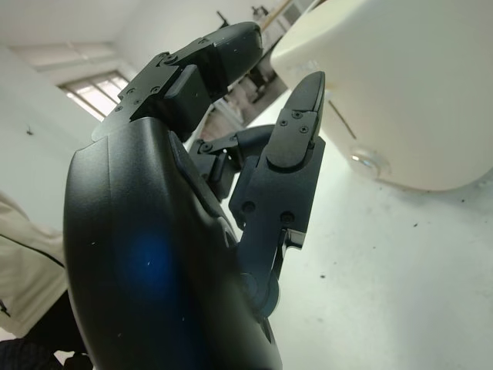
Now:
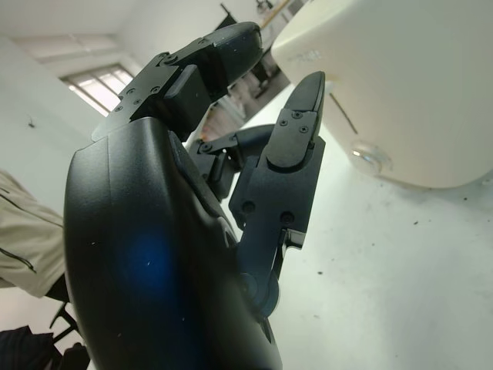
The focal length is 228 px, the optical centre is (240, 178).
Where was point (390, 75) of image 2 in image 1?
[386, 83]
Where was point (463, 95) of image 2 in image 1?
[458, 100]
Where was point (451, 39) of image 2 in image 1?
[445, 48]
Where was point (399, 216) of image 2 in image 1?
[399, 219]
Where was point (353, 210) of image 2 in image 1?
[353, 213]
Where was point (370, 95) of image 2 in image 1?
[368, 102]
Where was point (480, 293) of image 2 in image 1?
[480, 293]
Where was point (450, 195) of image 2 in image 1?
[448, 197]
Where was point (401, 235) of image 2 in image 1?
[402, 237]
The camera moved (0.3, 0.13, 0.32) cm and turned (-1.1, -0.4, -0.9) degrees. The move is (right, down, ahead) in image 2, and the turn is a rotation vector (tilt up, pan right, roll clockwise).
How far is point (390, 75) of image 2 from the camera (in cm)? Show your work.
In image 1: (386, 83)
Lens distortion: small
Corrected for the turn = (386, 83) rotated by (1.1, 0.4, 0.9) degrees = (391, 80)
Disparity in y = 80 − 75 = 5 px, too small to triangulate
Depth ≈ 13.2 cm
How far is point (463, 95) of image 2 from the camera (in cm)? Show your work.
In image 1: (458, 100)
Lens distortion: too large to triangulate
Depth ≈ 12.7 cm
